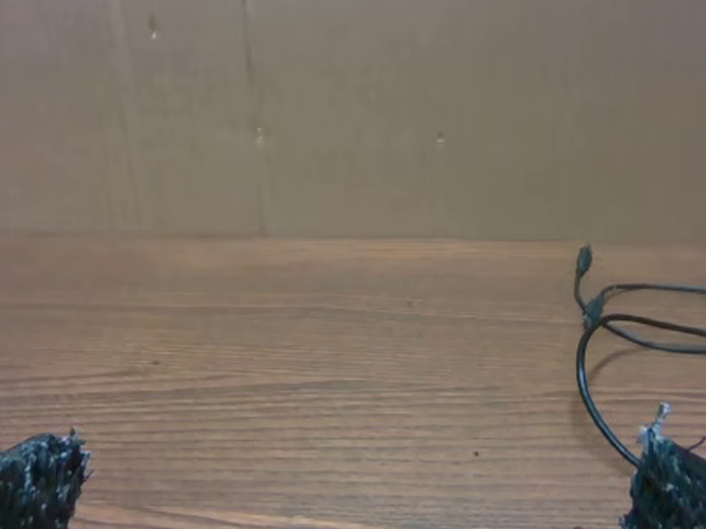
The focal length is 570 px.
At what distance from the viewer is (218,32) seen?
568mm

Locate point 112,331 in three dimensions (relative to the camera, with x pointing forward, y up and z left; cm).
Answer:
(48.3, -5.7, 20.3)

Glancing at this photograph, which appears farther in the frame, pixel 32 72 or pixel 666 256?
pixel 32 72

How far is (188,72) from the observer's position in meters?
0.589

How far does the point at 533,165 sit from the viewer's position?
0.584m

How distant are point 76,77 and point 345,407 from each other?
0.470 m

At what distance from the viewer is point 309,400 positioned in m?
0.394

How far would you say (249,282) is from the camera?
557mm

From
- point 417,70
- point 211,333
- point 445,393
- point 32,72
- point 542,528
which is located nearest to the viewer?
point 542,528

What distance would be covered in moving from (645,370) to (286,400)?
259mm

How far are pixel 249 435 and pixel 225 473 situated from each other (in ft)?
0.108

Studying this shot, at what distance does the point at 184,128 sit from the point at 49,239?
0.220 meters

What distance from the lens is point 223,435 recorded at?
1.198 ft

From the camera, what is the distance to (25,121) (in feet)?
2.083

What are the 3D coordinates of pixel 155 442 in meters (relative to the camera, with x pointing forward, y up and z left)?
(0.363, -0.113, 0.126)

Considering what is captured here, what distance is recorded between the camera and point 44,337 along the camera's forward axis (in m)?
0.481

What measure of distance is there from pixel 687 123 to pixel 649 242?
12.8 cm

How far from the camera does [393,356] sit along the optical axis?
435mm

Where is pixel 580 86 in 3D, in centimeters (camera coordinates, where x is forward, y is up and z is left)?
(54.6, 17.3, -22.2)

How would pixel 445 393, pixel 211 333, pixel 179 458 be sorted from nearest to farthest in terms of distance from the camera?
pixel 179 458, pixel 445 393, pixel 211 333

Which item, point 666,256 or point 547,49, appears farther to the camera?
point 666,256

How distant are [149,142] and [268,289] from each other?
0.231 metres

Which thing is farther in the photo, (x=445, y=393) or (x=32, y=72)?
(x=32, y=72)
